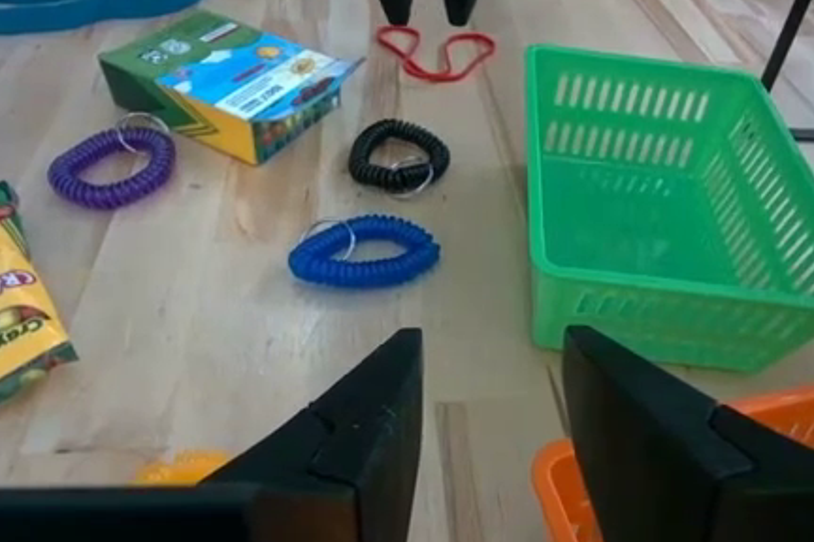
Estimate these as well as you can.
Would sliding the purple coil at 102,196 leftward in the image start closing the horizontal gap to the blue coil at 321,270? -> No
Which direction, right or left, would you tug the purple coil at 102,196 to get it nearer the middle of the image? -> Right
